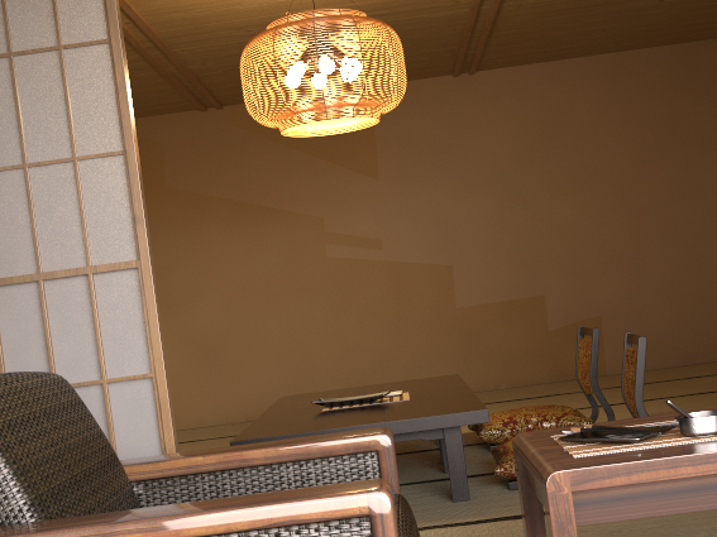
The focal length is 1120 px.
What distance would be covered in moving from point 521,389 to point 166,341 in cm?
282

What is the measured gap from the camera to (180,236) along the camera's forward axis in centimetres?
891

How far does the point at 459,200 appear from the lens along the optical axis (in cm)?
885

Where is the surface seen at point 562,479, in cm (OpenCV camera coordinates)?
(34, 35, 186)

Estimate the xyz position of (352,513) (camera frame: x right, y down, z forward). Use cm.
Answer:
(-1, 38, 174)

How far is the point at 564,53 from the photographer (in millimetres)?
8621

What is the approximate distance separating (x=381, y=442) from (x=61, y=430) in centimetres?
70

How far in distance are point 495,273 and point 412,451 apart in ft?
10.4

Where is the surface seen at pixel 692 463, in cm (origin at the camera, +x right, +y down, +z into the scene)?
(55, 32, 185)

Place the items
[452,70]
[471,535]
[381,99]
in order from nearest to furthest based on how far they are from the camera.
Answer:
[471,535]
[381,99]
[452,70]

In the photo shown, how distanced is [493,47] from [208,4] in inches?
106

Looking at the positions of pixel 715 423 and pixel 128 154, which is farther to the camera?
pixel 128 154

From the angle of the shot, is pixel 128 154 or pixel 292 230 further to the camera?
pixel 292 230

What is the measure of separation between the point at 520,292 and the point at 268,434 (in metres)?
4.75

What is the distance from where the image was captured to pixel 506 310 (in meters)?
8.81

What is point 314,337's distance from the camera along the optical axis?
29.0ft

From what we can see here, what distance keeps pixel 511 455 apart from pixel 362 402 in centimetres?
90

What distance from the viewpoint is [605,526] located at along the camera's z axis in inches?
142

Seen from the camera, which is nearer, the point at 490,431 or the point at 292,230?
the point at 490,431

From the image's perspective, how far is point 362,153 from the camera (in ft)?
29.1

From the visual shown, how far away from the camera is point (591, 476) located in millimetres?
1856

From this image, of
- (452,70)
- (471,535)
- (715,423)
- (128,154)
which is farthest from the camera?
(452,70)

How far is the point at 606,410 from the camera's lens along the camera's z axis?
18.0ft
